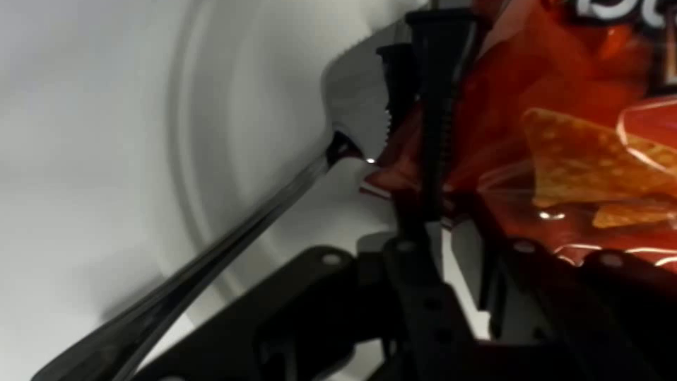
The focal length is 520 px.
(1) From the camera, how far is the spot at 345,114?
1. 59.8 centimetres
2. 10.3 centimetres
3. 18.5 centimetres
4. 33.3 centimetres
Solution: 3.
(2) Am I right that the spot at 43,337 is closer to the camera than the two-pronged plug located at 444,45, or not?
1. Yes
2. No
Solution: 2.
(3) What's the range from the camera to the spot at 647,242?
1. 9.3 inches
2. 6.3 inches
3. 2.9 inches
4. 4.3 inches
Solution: 2.
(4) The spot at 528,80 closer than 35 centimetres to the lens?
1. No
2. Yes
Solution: 2.
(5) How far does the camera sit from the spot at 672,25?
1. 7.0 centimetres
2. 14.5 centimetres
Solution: 2.
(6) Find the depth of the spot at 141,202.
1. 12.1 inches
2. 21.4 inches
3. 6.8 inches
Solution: 3.
